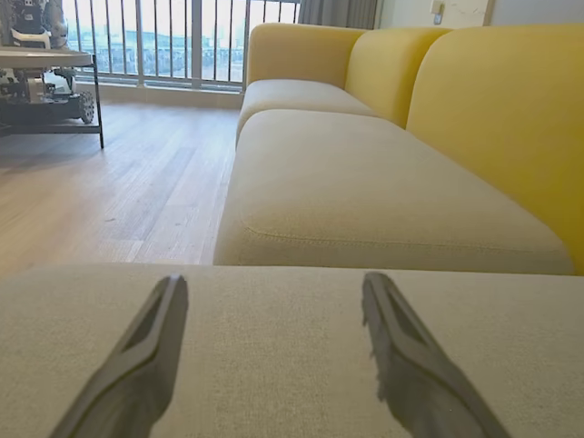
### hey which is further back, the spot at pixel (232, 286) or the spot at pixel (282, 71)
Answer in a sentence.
The more distant is the spot at pixel (282, 71).

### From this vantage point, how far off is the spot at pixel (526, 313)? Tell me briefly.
Depth: 16.7 inches.

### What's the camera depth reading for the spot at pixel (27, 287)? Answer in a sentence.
Its depth is about 17.0 inches.

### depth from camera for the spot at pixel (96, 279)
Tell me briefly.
17.9 inches.

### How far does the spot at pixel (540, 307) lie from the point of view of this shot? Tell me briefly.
Depth: 17.2 inches.

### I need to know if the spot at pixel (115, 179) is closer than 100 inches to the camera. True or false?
True.

